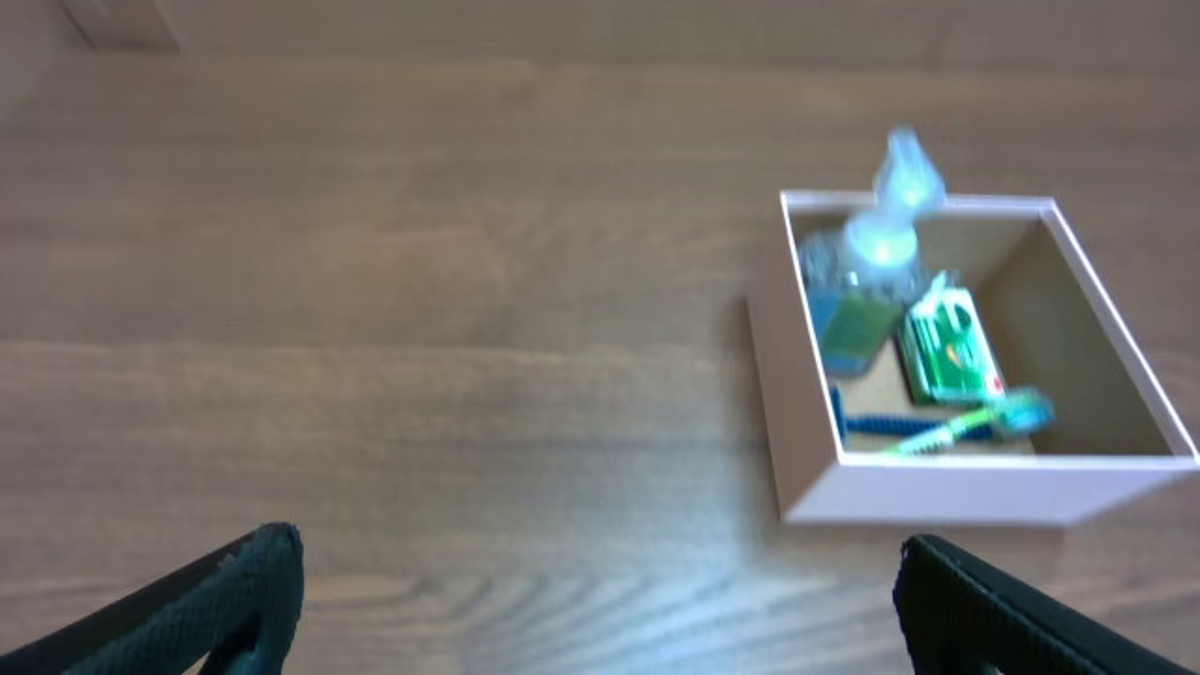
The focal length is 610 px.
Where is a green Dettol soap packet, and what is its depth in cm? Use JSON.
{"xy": [951, 372], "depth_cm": 41.5}
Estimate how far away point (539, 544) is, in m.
0.372
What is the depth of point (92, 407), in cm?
41.3
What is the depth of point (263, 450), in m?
0.400
